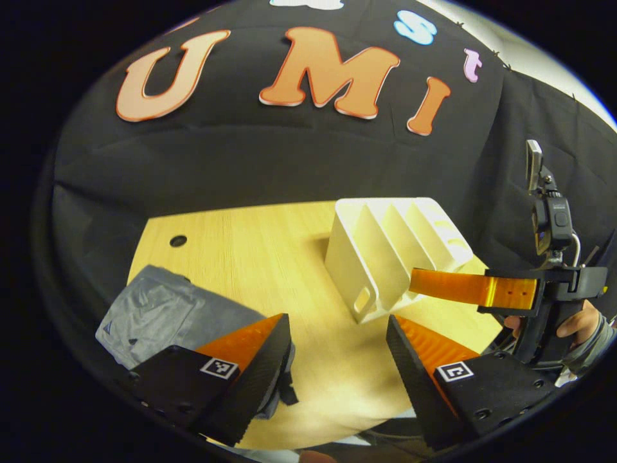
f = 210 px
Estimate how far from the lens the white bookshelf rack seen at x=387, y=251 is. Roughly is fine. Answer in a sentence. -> It's 41cm away.
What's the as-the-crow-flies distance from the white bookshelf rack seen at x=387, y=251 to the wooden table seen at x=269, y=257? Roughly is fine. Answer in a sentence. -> It's about 31cm.
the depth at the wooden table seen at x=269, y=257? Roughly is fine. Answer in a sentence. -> The depth is 55cm.
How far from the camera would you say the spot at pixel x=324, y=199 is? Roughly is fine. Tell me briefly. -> Somewhere near 83cm.
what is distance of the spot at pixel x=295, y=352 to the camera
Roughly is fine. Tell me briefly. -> Close to 35cm.
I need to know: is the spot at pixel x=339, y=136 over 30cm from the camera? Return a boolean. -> true
